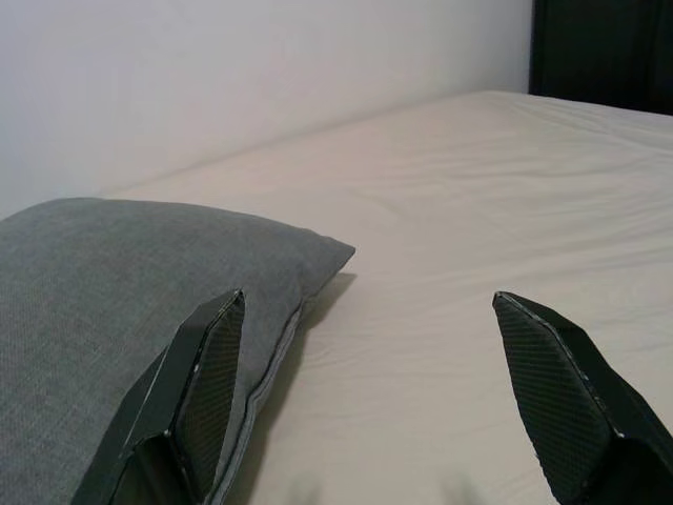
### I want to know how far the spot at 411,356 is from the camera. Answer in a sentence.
Looking through the camera, the spot at 411,356 is about 30.0 centimetres away.

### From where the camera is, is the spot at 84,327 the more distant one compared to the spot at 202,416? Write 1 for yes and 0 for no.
1

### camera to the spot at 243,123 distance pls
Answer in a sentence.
Seen from the camera, the spot at 243,123 lies at a depth of 84.1 centimetres.

